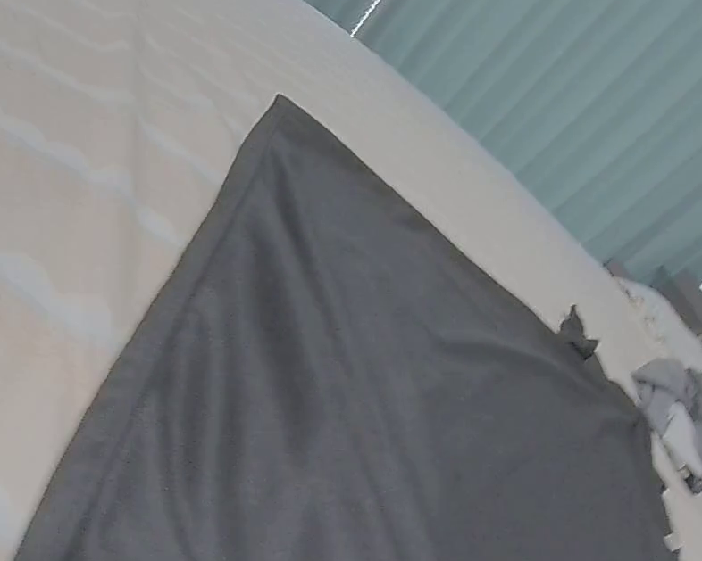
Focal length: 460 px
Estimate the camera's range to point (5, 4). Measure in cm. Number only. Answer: 28
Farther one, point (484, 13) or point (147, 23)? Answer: point (484, 13)
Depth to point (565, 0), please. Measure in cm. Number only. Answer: 144
